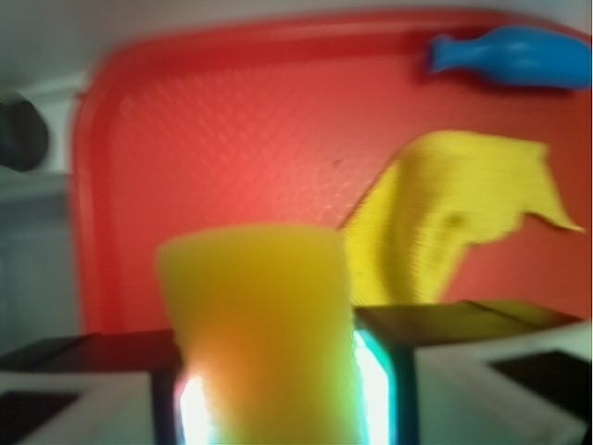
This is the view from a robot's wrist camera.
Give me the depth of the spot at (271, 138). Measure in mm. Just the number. 200
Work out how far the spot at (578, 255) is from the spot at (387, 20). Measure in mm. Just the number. 206
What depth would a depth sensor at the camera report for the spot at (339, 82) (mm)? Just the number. 199
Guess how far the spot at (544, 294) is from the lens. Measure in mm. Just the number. 194
